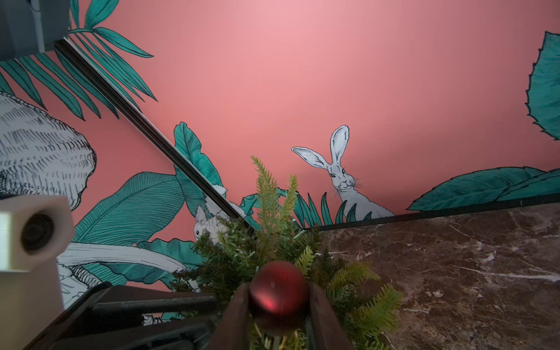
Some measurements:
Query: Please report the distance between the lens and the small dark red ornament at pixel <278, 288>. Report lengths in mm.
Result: 78 mm.
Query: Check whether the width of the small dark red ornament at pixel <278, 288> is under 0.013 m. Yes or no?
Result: No.
